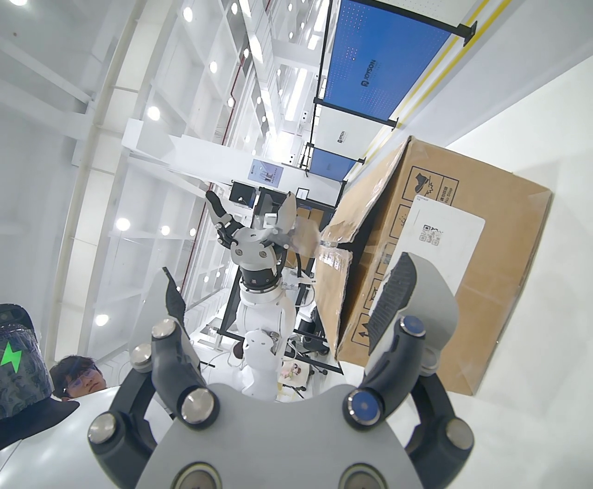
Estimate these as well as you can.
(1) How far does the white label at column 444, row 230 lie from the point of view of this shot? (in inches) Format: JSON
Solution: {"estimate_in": 8.5}
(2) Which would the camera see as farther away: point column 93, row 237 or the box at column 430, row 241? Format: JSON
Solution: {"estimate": "point column 93, row 237"}
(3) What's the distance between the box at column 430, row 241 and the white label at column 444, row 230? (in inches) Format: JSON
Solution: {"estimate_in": 0.7}
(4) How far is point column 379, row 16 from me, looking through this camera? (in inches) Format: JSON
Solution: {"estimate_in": 65.6}
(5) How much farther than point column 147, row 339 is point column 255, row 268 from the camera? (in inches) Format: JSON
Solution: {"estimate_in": 10.1}
